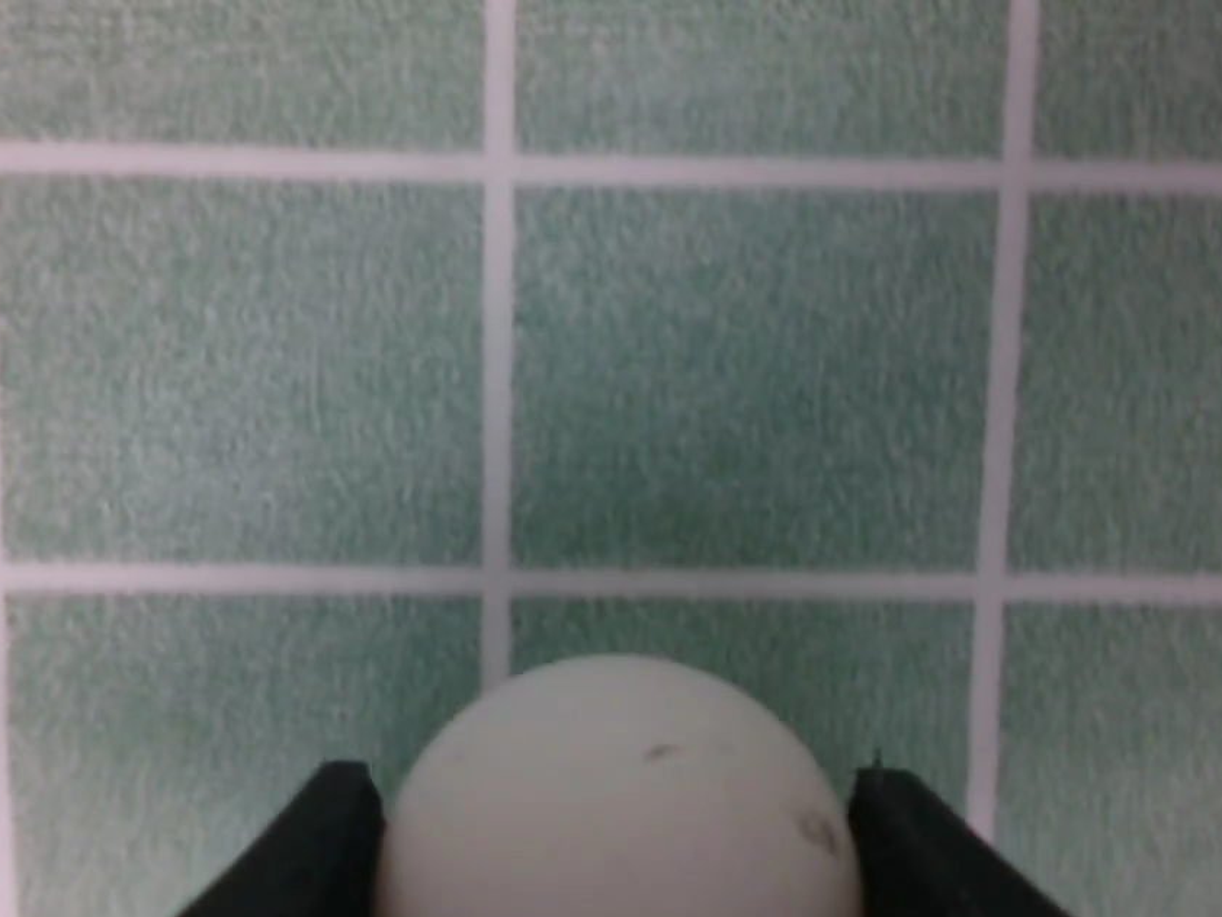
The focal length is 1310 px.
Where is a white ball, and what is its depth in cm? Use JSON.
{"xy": [616, 888], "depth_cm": 9.7}
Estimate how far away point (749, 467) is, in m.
0.141
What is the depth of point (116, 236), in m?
0.139
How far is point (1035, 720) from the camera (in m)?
0.143
